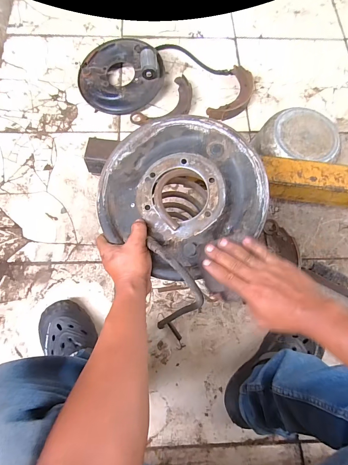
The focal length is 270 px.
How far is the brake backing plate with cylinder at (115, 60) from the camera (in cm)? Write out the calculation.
Opposite edges: (77, 76), (164, 76)
Physical size across the view ≈ 27.1 cm
Size in the image = 164 - 77 = 87 px
Distance from the camera = focal length × physical size / size in the image = 270 × 27.1 / 87 = 84.1 cm
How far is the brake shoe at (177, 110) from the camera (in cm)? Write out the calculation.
Opposite edges: (132, 123), (187, 79)
Physical size across the view ≈ 22.0 cm
Size in the image = √((187 - 132)² + (123 - 79)²) = 70 px
Distance from the camera = focal length × physical size / size in the image = 270 × 22.0 / 70 = 84.9 cm
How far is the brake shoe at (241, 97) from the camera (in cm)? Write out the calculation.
Opposite edges: (249, 71), (218, 120)
Physical size across the view ≈ 18.4 cm
Size in the image = √((249 - 218)² + (120 - 71)²) = 58 px
Distance from the camera = focal length × physical size / size in the image = 270 × 18.4 / 58 = 85.7 cm
